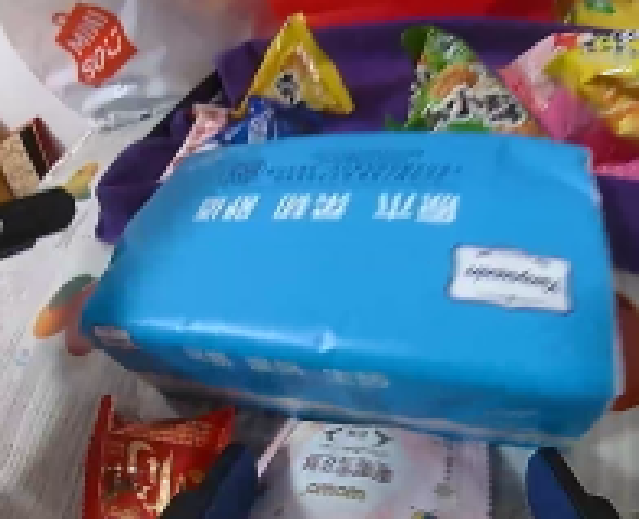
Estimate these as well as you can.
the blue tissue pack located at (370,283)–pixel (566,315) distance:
4.3 cm
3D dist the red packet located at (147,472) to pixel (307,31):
23.4 cm
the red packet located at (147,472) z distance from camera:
12.1 cm
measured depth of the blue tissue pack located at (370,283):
9.5 cm
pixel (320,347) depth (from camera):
9.1 cm
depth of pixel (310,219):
11.2 cm
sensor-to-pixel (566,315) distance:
7.7 cm
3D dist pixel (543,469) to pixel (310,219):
8.7 cm
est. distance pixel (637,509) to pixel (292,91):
26.4 cm
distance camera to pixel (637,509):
8.3 cm
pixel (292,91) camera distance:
24.9 cm
